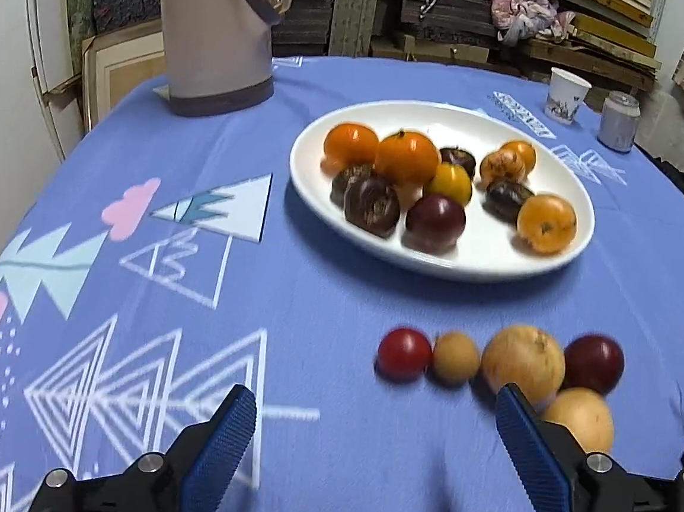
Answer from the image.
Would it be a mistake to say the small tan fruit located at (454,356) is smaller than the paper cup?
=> no
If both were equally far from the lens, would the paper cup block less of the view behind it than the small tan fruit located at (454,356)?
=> no
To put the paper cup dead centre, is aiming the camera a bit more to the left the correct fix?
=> no
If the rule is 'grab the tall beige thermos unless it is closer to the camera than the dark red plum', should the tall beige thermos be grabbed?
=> yes
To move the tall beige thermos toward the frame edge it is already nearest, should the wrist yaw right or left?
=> right
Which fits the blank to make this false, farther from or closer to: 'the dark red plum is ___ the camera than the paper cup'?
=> farther from
